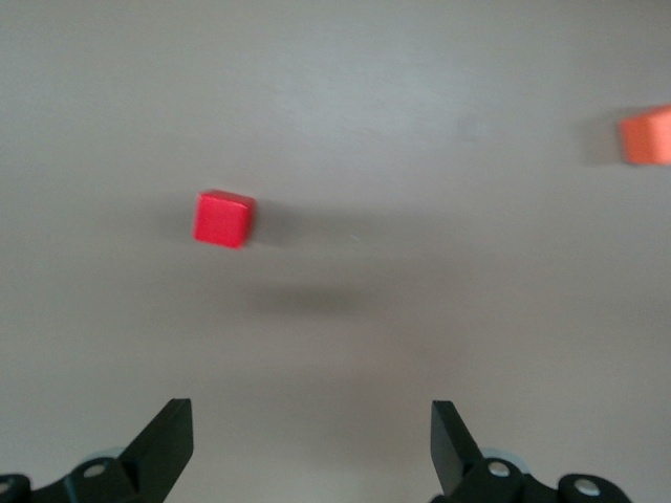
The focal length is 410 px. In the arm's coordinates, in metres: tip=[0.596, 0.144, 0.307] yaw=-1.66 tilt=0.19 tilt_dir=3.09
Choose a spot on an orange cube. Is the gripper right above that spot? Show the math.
Orange cube: at (647, 136)
Spot straight below the gripper: (327, 236)
Error right in the image ≈ 0.328 m
Error up in the image ≈ 0.103 m
Image right, in the arm's axes = (cos(yaw), sin(yaw)) = (cos(-1.66), sin(-1.66)) = (-0.089, -0.996)
Image up, in the arm's axes = (-sin(yaw), cos(yaw)) = (0.996, -0.089)
Move = error right × image right + error up × image up = 0.328 × (-0.089, -0.996) + 0.103 × (0.996, -0.089) = (0.073, -0.336) m
Target = tip + move = (0.596, 0.144) + (0.073, -0.336) = (0.669, -0.192) m
Distance to move = √(0.073² + (-0.336)²) = 0.344 m
Lined up (within 0.02 m)? 0.344 ≥ 0.02, so no
